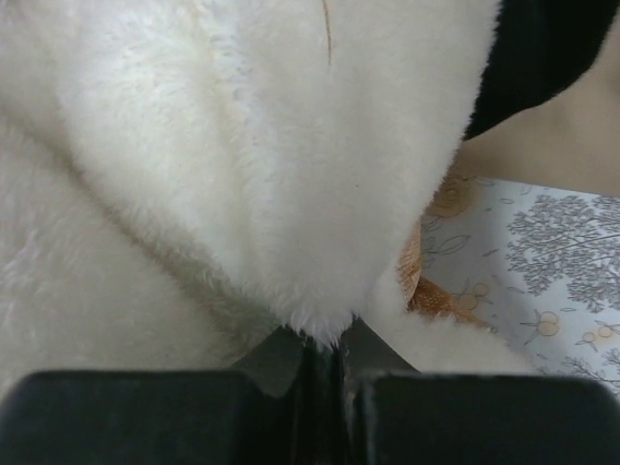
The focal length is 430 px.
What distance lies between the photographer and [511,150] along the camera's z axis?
0.242 meters

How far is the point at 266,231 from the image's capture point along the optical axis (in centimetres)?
10.5

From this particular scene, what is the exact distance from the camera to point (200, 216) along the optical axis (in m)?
0.120

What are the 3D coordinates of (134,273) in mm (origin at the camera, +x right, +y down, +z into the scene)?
(-51, 12, 126)

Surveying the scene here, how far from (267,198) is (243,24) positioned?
44 millimetres

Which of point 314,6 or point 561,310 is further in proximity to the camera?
point 561,310

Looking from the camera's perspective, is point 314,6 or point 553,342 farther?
point 553,342

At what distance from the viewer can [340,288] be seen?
10.5cm

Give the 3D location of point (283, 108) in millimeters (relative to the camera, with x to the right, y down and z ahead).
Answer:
(-7, -31, 108)

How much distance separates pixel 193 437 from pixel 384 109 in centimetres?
10.1

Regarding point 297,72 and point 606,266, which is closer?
point 297,72

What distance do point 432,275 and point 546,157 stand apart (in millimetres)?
94

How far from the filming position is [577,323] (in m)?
0.239

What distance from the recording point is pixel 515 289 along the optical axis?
248 mm

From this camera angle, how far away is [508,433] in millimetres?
29

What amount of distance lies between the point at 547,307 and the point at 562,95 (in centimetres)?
12.0

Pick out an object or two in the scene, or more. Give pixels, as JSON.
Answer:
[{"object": "cushion", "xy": [246, 140]}]

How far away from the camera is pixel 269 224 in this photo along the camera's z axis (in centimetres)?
10.5
